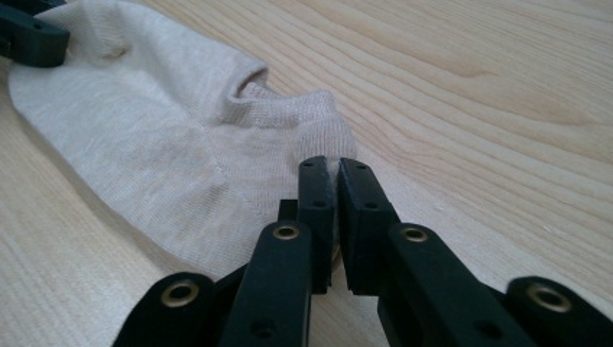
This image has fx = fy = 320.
Ranking the surface at <125, 151> and the surface at <360, 93> by distance from the camera, which comes out farther? the surface at <360, 93>
Out of the surface at <404, 285> and the surface at <57, 208>, which one is the farther away? the surface at <57, 208>
If I'm looking through this camera, how far away is the surface at <558, 104>? 15.2 centimetres
